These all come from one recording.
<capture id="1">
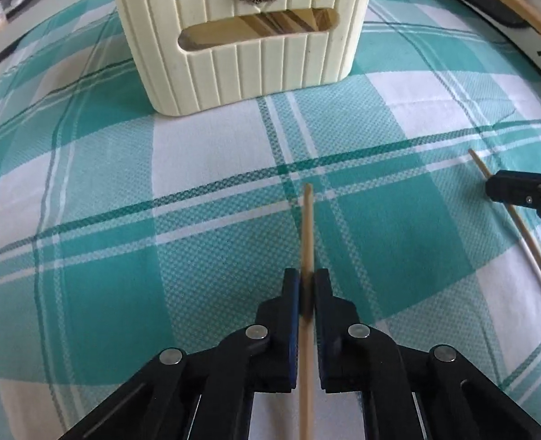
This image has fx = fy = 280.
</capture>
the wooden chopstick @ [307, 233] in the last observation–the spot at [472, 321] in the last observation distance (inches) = 4.3
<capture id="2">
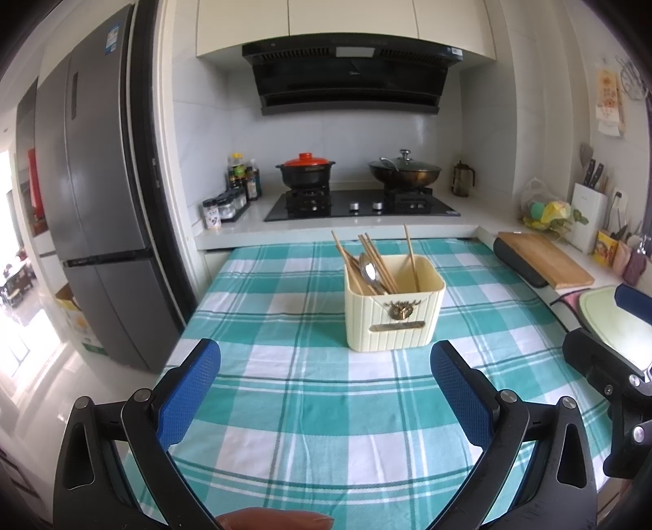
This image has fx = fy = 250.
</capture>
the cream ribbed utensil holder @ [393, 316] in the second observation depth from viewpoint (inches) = 15.1
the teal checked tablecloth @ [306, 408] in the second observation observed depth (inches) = 13.3
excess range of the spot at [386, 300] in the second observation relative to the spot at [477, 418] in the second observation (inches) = 12.1
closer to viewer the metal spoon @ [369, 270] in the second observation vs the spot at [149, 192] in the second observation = metal spoon @ [369, 270] in the second observation
